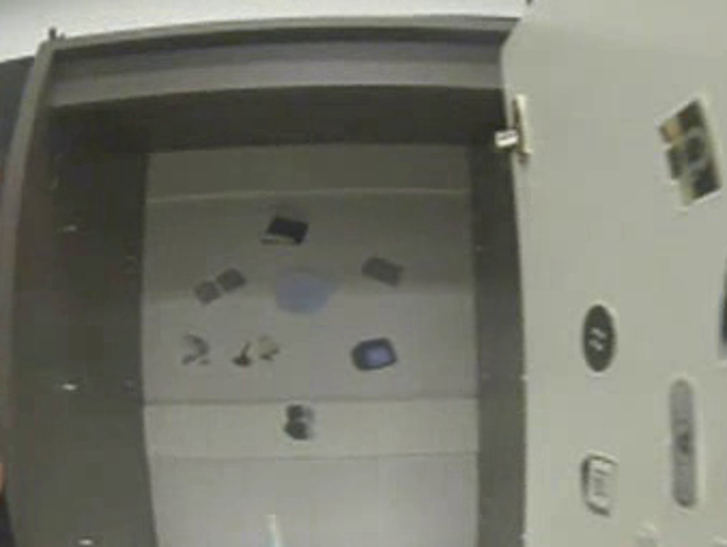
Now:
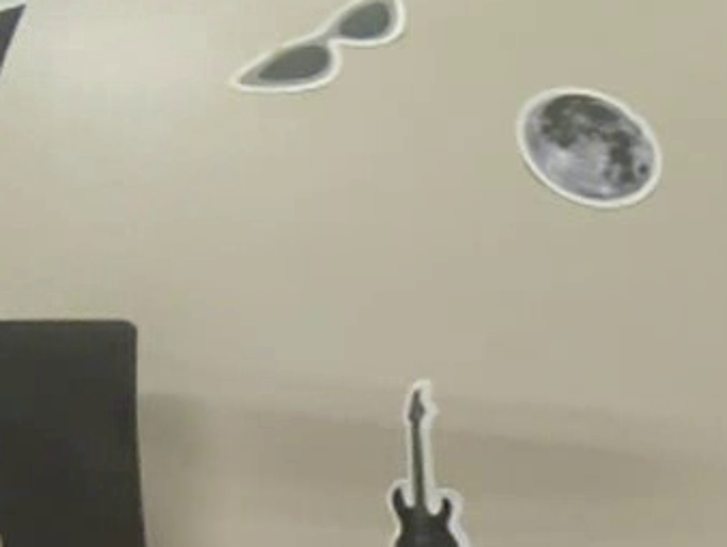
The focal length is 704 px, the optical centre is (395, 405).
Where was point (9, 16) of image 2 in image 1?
out of view
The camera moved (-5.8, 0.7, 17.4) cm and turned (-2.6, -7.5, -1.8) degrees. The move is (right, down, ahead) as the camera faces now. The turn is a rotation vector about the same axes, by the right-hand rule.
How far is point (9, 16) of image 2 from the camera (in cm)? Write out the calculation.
In image 1: out of view, so can't triangulate
Estimated depth ~ 108.9 cm
